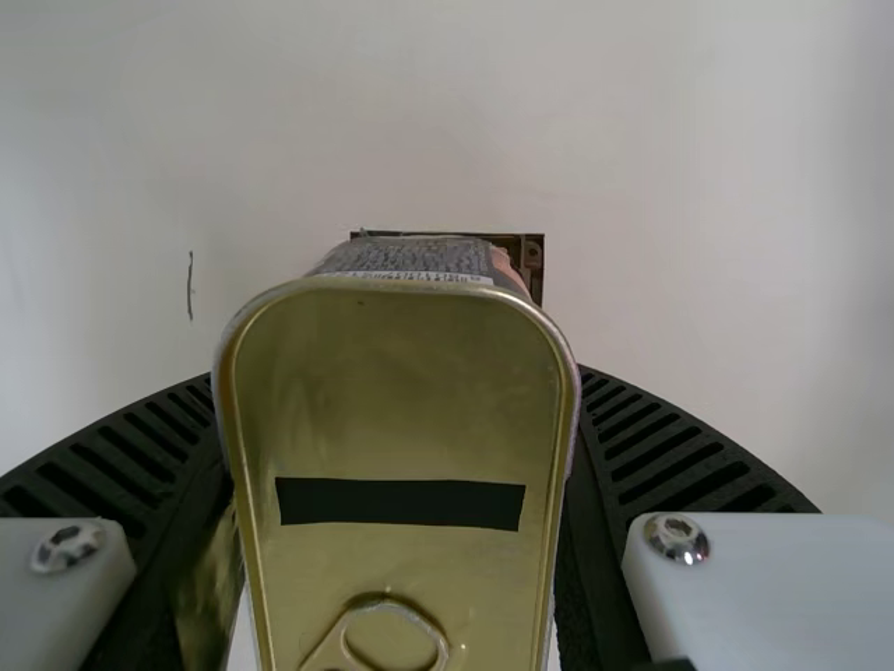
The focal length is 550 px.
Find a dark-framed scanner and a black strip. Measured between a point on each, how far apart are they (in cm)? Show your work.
Dark-framed scanner: pixel (534, 252), depth ≈ 16.0 cm
Black strip: pixel (398, 503), depth ≈ 9.6 cm
Offset in the image plane ≈ 6.3 cm
Depth offset = 16.0 − 9.6 = 6.4 cm
Straight-line distance = √(offset in the image plane² + depth offset²) = √(6.3² + 6.4²) = 9.0 cm
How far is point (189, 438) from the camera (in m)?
0.097
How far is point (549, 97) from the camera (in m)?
0.148
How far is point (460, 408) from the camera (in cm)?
9.0
